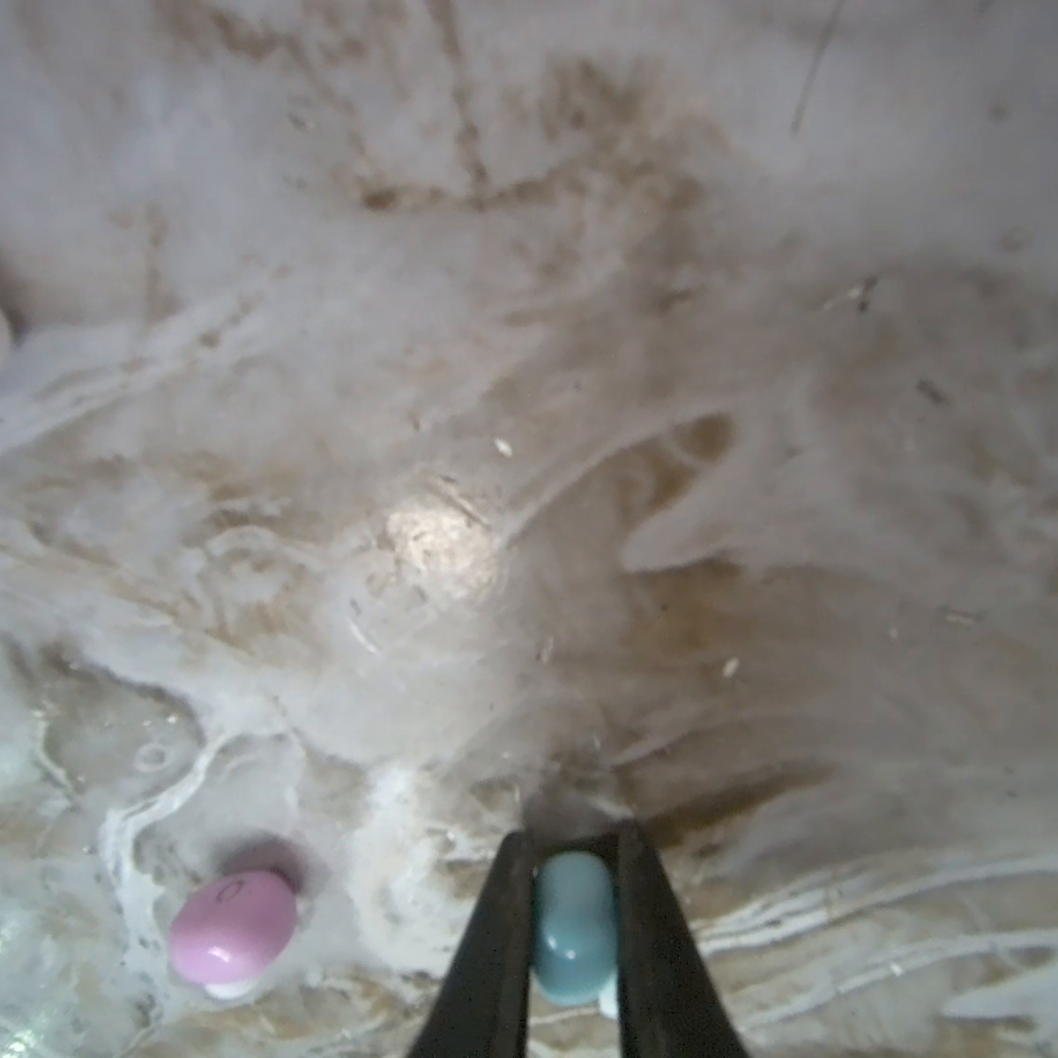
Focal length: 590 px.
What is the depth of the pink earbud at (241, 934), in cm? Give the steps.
Physical size ≈ 1.8 cm
Edge pixels: (192, 895), (274, 960)
Size in the image = √((274 - 192)² + (960 - 895)²) = 105 px
Distance = focal length × physical size / size in the image = 590 × 1.8 / 105 = 10.1 cm
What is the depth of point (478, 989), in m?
0.06
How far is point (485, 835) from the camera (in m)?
0.10
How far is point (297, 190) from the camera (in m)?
0.06
